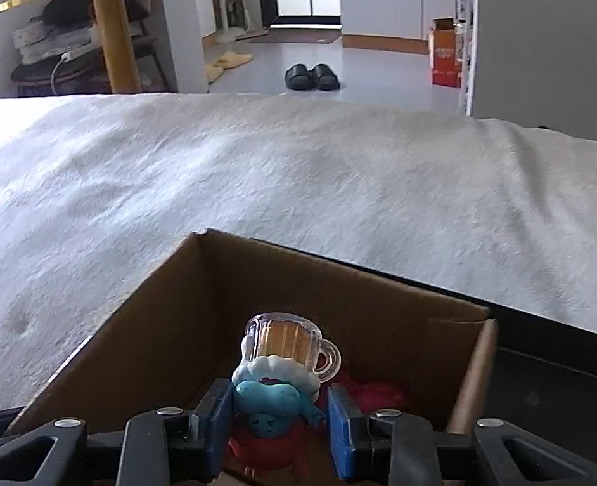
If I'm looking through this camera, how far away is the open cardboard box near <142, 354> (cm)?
19.8 cm
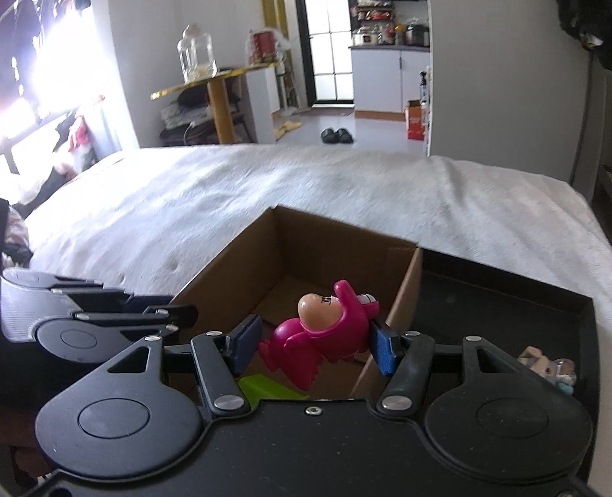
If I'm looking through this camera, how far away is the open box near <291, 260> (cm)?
29.2 cm
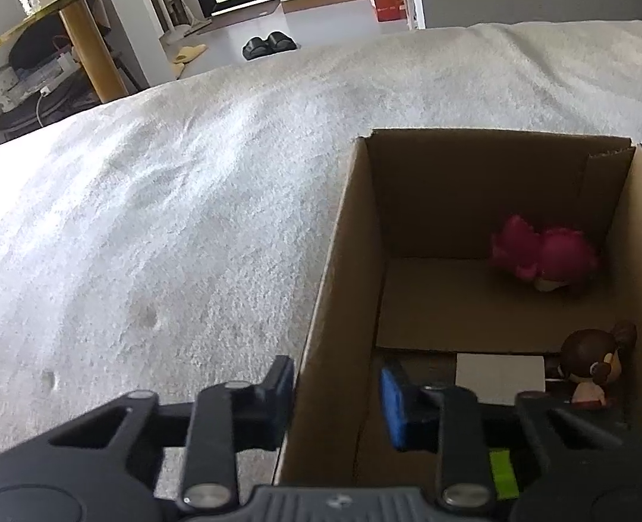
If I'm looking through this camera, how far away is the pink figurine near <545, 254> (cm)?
20.3 cm
